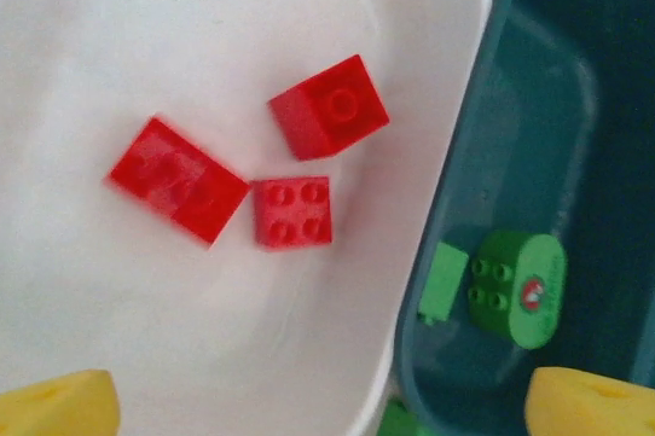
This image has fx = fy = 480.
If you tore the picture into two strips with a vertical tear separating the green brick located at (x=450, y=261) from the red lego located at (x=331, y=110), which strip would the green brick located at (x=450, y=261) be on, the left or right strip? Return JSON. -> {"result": "right"}
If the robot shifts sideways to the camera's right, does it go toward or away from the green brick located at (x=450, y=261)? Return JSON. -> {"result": "toward"}
